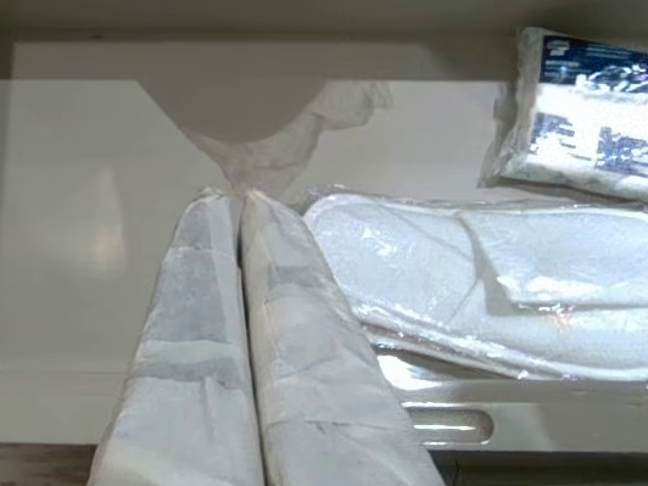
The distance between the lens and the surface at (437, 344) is 506 mm.
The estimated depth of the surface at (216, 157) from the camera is 556 mm.
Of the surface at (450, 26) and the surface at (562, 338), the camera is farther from the surface at (450, 26).
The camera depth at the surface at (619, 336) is 510 mm.
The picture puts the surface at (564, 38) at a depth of 574 mm.
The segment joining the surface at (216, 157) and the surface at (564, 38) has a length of 247 mm.
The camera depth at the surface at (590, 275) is 516 mm.
